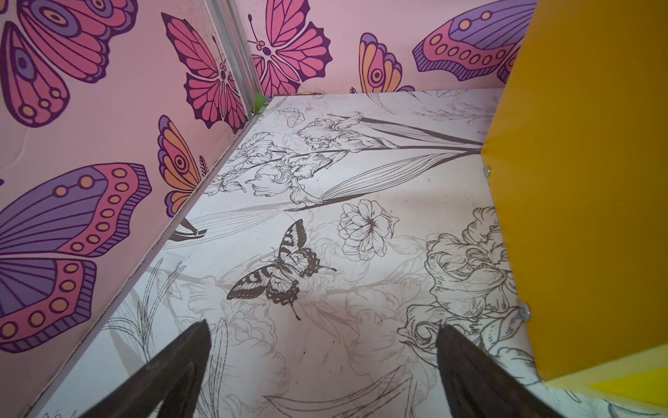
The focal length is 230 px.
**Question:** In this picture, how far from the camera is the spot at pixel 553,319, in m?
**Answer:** Looks like 0.129 m.

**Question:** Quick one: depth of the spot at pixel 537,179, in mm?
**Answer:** It's 153 mm away.

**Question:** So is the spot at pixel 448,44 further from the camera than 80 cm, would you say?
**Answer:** no

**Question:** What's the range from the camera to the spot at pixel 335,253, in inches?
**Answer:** 8.1 in or so.

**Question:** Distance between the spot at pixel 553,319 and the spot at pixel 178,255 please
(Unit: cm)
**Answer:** Around 28.8 cm.

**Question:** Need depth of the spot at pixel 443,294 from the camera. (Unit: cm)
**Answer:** 17.0 cm, roughly.

